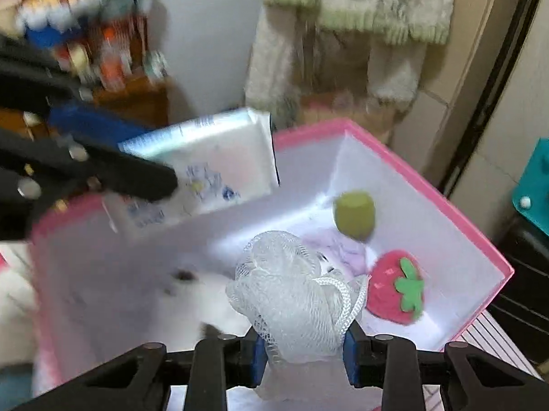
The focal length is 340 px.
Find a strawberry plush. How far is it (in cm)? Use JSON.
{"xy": [395, 285], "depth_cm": 27.9}
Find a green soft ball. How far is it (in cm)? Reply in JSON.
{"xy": [354, 215], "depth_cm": 30.8}
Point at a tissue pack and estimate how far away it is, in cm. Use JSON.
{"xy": [212, 174], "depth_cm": 14.7}
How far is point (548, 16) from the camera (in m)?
0.509
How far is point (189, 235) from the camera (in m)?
0.287
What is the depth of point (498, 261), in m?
0.226
